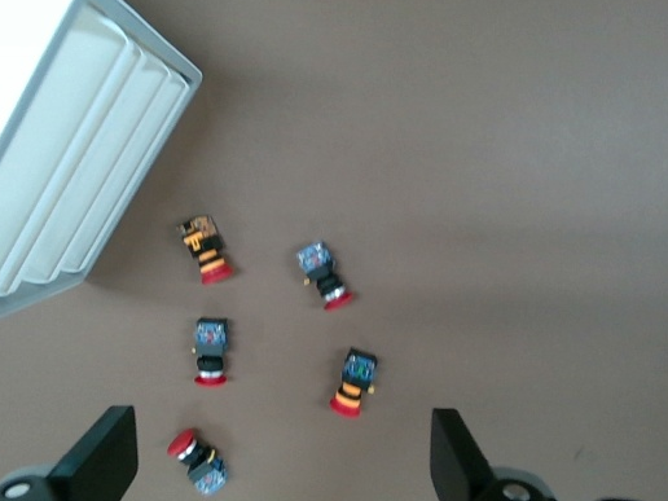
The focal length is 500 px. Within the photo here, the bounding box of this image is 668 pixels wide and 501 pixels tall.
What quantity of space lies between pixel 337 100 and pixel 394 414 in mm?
388

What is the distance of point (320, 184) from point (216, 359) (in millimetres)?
241

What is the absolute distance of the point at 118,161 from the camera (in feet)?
1.605

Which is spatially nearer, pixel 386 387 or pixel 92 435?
pixel 92 435

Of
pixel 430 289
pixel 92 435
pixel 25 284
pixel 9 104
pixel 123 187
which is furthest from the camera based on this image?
pixel 430 289

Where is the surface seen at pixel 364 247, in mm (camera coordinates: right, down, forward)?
(36, -3, 599)

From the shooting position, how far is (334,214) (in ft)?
1.943

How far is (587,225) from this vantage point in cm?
60.3

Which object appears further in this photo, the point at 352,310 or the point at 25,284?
the point at 352,310

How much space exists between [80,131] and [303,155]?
0.260 m

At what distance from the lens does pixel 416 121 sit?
580 mm

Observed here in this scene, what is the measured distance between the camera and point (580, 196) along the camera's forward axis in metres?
0.598

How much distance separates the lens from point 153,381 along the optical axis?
0.616 metres

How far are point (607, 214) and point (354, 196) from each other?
0.301 metres

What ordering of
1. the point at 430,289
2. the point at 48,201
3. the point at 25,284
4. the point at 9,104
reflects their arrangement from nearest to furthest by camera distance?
1. the point at 9,104
2. the point at 48,201
3. the point at 25,284
4. the point at 430,289

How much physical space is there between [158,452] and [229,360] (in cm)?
15.5

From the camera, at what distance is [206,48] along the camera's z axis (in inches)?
22.12

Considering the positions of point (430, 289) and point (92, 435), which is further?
point (430, 289)

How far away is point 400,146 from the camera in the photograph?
0.584 metres

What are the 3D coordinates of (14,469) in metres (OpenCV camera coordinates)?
(-0.412, 0.283, 0.628)

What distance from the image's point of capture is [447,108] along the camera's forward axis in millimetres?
579

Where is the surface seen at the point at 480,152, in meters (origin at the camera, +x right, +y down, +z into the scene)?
(0.170, -0.114, 0.587)

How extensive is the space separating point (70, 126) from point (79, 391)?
0.391 meters
